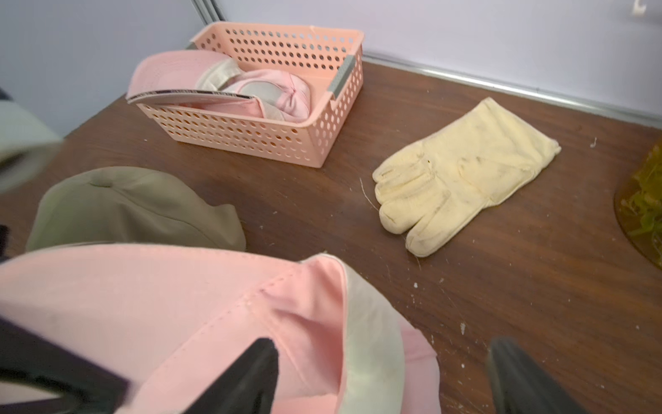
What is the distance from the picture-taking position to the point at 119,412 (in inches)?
6.14

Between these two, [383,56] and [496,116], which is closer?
[496,116]

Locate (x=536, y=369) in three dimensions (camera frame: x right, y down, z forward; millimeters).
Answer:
(53, 39, 68)

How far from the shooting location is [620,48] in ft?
0.978

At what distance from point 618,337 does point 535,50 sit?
1.151ft

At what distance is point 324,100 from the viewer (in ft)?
1.174

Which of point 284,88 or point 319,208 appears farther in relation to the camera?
point 284,88

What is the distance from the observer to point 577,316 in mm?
248

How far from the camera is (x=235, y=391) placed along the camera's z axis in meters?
0.087

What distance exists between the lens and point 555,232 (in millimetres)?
292

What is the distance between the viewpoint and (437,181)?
34.9 centimetres

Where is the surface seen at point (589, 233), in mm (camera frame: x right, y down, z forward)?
(291, 28, 284)

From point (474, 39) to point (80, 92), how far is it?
2.367 ft

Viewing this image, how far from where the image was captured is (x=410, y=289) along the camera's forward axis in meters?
0.297

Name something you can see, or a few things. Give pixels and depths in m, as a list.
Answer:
- khaki cap (126, 208): 0.292 m
- pink perforated basket (259, 138): 0.394 m

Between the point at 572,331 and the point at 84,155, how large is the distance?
28.53 inches

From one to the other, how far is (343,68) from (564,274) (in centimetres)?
35.5

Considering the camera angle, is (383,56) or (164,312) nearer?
(164,312)
